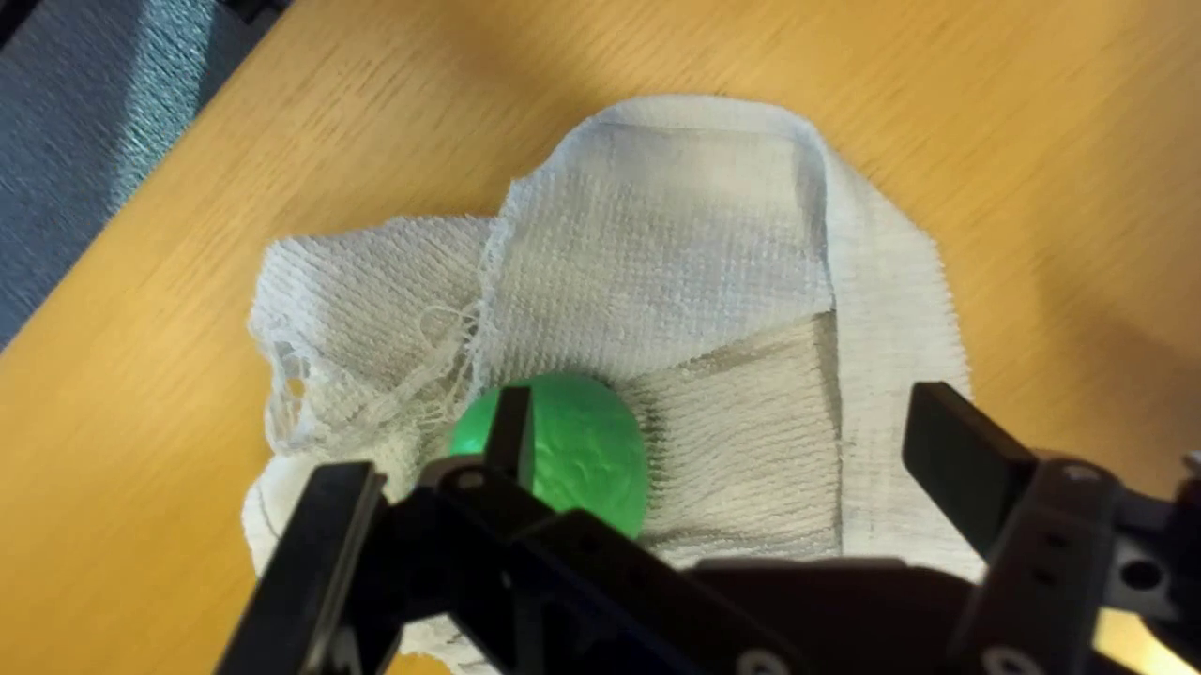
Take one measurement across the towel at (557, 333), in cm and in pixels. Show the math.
Actual size ≈ 29.8 cm
Edges: (251, 331), (958, 337)
Size in the image = √((958 − 251)² + (337 − 331)²) = 707 px
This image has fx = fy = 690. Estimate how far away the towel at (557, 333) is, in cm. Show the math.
Distance = focal length × actual size ÷ size in the image = 690 × 29.8 ÷ 707 = 29.1 cm
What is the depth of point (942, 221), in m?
0.289
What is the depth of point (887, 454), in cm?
29.6
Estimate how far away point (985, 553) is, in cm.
13.3
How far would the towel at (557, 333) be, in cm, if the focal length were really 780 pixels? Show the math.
Distance = focal length × actual size ÷ size in the image = 780 × 29.8 ÷ 707 = 32.9 cm
